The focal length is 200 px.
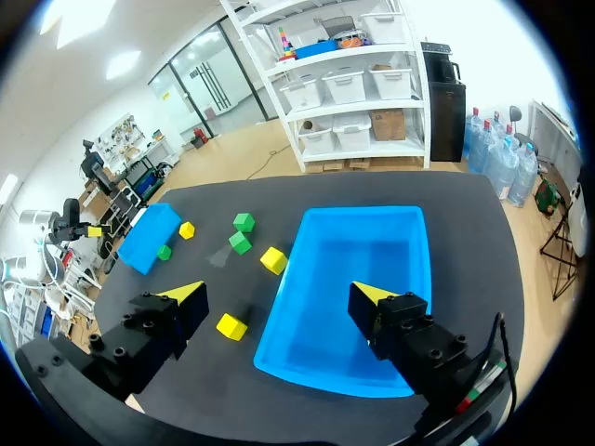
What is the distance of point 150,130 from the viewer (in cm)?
358.9

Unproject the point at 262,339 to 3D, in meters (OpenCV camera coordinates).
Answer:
(-0.026, 0.135, 0.186)

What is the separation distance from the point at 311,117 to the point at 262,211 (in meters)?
1.256

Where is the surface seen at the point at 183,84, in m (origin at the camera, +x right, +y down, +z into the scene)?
(-2.225, -2.902, 3.107)

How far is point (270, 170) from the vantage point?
2.046m

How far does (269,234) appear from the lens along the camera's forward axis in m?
0.395

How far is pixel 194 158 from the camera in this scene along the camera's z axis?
3628 mm

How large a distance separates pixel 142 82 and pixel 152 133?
149.6cm

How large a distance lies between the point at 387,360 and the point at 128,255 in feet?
2.466

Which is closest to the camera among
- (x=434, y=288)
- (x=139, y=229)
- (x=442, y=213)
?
(x=434, y=288)

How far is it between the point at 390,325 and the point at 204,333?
334 mm

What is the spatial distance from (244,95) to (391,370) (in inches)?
155.54

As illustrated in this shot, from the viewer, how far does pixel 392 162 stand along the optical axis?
56.28 inches

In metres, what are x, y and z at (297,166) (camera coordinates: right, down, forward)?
(0.108, -0.498, 1.892)

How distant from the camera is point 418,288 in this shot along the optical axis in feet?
0.576

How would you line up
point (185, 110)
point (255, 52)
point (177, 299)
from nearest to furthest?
point (177, 299)
point (255, 52)
point (185, 110)

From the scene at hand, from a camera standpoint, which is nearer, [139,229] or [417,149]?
[139,229]

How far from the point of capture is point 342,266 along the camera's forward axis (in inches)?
11.17

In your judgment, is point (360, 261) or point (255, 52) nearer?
point (360, 261)

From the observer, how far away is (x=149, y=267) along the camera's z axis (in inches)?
17.99

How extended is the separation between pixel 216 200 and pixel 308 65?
1.577m

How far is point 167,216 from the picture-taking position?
514 mm

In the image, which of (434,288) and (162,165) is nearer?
(434,288)
